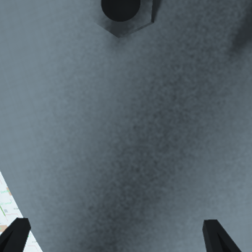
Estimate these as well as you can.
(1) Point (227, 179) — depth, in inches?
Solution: 6.8 in.
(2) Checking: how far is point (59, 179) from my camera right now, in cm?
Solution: 19.5 cm.
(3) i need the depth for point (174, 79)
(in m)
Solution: 0.159 m.
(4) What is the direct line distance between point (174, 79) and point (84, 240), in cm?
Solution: 14.1 cm.
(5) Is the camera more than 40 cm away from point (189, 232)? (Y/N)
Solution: N.
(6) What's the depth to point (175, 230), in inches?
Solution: 7.5 in.
